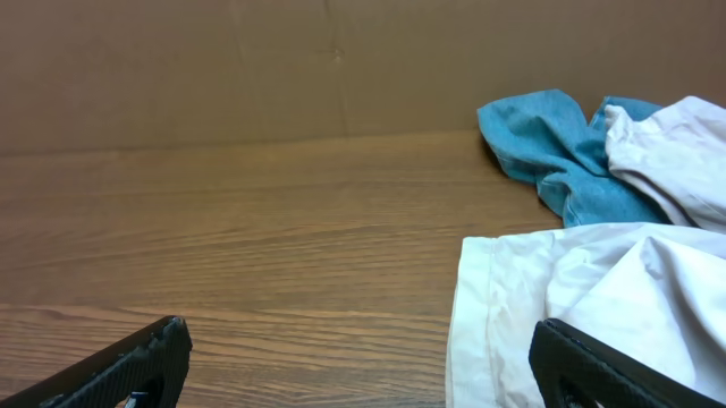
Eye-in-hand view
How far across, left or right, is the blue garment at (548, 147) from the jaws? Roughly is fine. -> right 0.22 m
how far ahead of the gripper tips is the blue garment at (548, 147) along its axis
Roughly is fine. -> 0.36 m
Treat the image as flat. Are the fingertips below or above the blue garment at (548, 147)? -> below
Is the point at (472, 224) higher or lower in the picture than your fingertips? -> higher
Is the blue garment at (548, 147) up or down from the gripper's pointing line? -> down
